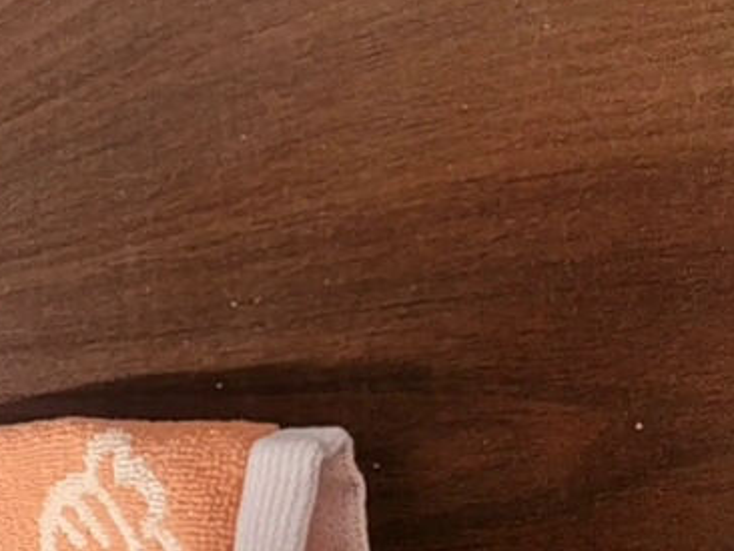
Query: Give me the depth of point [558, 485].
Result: 109 mm.
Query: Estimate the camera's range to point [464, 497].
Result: 114 mm.
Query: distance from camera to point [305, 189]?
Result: 131 mm.
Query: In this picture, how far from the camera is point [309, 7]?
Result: 135 mm.
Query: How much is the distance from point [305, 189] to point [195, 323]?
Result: 36 mm.
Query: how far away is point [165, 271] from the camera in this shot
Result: 140 mm.
